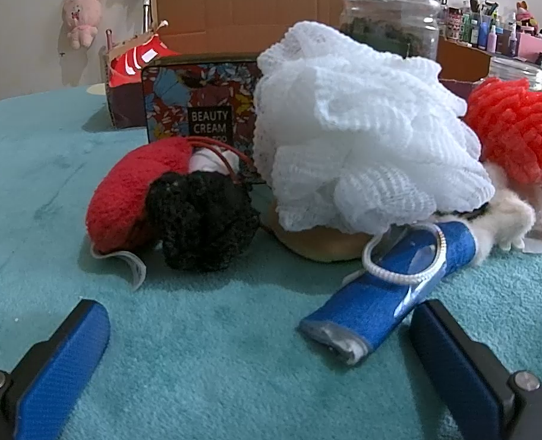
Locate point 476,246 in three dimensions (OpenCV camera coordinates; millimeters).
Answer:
(82, 11, 129)

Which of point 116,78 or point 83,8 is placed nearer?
point 116,78

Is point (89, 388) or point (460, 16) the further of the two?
point (460, 16)

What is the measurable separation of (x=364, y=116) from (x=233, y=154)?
0.084m

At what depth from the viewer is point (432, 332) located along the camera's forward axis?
0.303ft

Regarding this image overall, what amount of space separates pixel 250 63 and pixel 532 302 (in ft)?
0.538

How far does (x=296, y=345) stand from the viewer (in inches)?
4.15

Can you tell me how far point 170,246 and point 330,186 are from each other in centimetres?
5.5

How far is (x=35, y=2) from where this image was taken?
1.106m

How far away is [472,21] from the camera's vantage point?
1.198m

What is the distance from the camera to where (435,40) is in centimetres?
16.4

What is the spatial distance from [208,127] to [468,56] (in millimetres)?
304

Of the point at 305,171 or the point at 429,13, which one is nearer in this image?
the point at 305,171

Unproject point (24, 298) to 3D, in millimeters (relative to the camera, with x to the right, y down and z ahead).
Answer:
(-93, 31, 113)

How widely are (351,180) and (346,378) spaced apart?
0.058m

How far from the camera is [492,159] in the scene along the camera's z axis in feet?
0.532

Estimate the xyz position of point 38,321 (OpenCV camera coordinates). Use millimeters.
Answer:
(-80, 37, 105)

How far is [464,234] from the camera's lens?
0.412 ft

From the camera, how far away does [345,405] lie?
0.087 m

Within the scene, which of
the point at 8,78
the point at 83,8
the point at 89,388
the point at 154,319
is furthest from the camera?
the point at 8,78

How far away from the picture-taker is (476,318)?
0.111 meters

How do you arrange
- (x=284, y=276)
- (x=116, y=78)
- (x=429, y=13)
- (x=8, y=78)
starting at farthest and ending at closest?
1. (x=8, y=78)
2. (x=116, y=78)
3. (x=429, y=13)
4. (x=284, y=276)

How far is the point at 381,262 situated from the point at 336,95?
5.5cm
